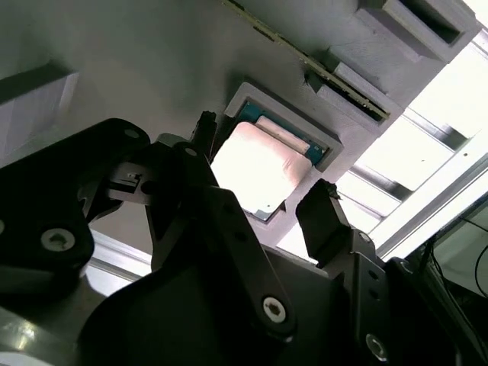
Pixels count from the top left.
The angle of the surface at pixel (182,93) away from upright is 90 degrees.
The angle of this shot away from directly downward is 33 degrees.
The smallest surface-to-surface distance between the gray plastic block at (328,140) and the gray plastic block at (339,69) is 0.013 meters.
